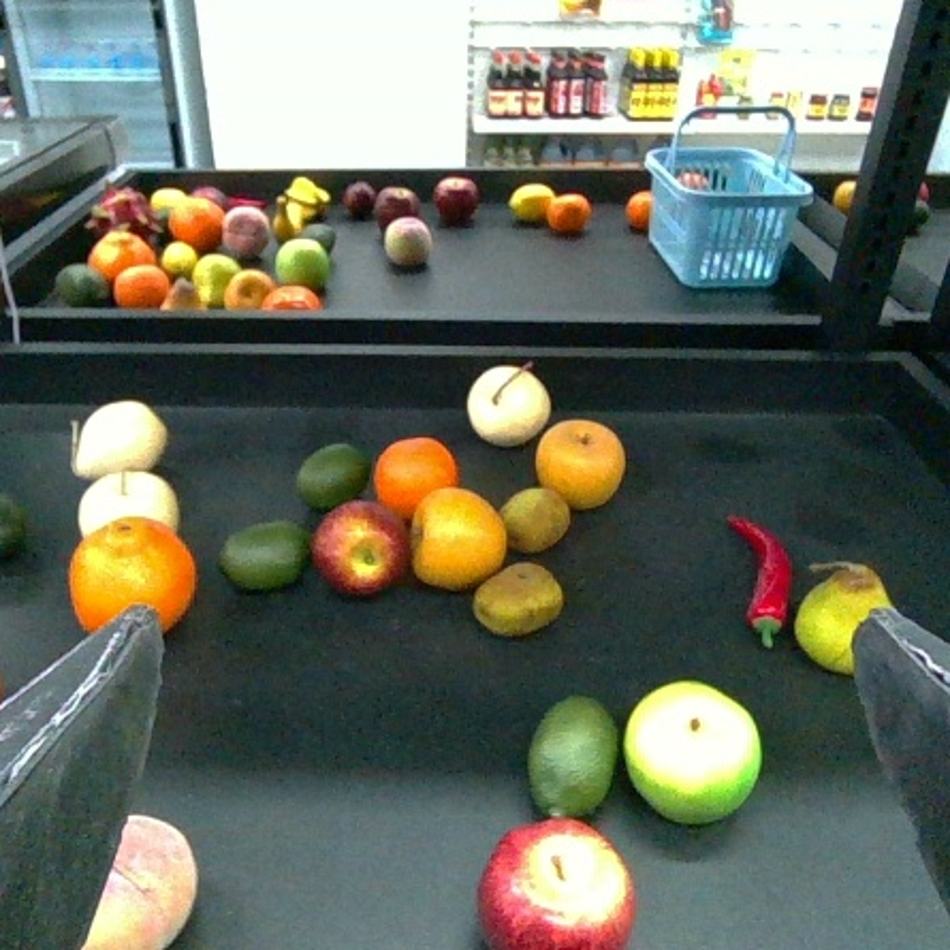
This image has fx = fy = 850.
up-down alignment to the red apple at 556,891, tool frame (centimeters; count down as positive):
34.5
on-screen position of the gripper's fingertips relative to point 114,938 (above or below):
above
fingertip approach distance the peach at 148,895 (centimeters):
18.6
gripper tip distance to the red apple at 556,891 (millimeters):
396
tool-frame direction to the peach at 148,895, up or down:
down
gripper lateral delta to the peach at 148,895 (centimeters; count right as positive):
-15.6
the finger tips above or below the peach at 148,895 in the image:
above
